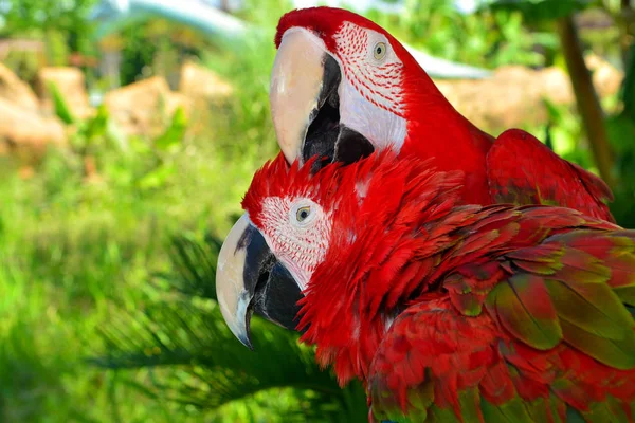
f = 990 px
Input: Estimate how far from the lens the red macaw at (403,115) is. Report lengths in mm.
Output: Approx. 608 millimeters.
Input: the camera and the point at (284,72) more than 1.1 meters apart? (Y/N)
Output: N.
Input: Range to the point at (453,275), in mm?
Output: Approx. 491 millimeters.
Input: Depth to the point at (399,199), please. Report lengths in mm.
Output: Approx. 518 millimeters.
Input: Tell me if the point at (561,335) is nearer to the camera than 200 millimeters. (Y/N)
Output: N.
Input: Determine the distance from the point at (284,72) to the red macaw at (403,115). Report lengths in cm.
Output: Approx. 7.8 centimeters.
